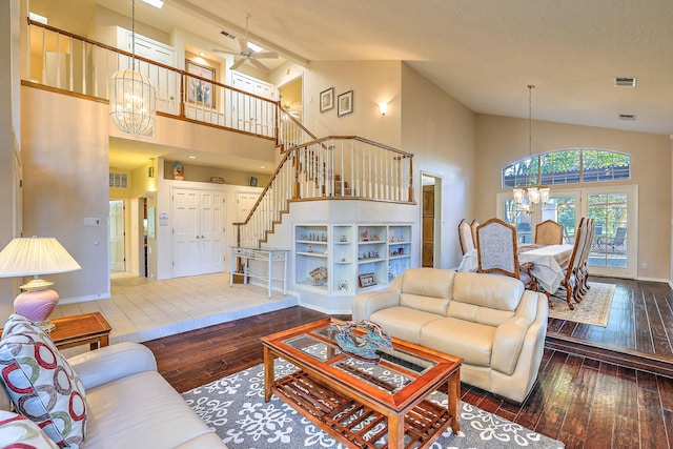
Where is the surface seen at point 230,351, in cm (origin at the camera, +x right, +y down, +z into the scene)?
(-111, 133, 327)

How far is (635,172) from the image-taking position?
255 inches

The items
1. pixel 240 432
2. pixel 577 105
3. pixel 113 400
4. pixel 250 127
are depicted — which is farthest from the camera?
pixel 250 127

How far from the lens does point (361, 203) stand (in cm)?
477

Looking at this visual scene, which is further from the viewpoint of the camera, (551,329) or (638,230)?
(638,230)

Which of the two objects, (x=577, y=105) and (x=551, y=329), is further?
(x=577, y=105)

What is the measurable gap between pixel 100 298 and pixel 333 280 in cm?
369

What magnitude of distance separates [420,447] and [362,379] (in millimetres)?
466

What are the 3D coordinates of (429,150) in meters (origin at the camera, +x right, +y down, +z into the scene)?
(1.95, -1.54, 6.57)

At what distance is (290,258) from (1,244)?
11.1ft

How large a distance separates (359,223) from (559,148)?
18.6ft

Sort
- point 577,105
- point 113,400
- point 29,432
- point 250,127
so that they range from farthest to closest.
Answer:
1. point 250,127
2. point 577,105
3. point 113,400
4. point 29,432

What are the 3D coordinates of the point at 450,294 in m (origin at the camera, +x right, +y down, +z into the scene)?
(1.16, 0.72, 3.19)

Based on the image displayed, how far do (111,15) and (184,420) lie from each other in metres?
8.30

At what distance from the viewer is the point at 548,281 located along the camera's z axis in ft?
14.4

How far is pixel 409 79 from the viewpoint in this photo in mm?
6012

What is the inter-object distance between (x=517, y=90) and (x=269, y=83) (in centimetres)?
635

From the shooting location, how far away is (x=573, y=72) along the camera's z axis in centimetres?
417

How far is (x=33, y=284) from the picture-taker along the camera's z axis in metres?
2.11

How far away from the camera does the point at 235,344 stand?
11.4ft

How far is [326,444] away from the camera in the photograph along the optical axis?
1907 mm

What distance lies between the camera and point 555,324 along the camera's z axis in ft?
12.5

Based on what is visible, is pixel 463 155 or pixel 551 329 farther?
pixel 463 155
